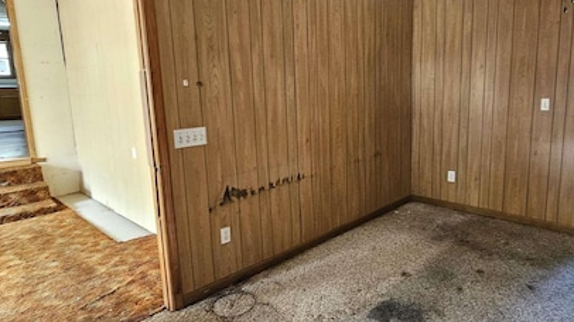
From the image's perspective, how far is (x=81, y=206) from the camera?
16.6 ft

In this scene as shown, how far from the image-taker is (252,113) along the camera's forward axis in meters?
2.79

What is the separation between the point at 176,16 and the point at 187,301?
6.06ft

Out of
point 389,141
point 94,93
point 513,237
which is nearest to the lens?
point 513,237

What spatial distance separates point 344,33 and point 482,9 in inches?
59.2

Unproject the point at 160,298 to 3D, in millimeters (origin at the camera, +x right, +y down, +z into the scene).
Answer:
(-835, 939, 2739)

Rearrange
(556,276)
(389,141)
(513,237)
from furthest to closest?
(389,141)
(513,237)
(556,276)

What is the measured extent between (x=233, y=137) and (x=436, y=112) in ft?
8.10

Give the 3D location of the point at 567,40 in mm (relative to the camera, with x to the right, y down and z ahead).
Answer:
(2567, -1105, 2942)

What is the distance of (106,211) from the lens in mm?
4852

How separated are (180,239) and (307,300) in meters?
0.94

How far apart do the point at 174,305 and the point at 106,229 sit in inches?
79.2

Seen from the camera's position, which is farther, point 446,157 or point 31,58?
point 31,58

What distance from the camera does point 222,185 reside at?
8.90ft

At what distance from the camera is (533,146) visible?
130 inches

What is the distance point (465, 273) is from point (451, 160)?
1629 mm

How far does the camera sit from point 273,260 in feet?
10.1

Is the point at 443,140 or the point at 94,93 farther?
the point at 94,93

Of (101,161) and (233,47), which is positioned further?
(101,161)

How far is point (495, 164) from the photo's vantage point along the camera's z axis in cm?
361

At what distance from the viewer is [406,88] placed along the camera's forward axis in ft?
13.3

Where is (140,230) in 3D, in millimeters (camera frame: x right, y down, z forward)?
(-1465, 713, 4134)

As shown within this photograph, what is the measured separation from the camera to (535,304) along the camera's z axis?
7.29 feet
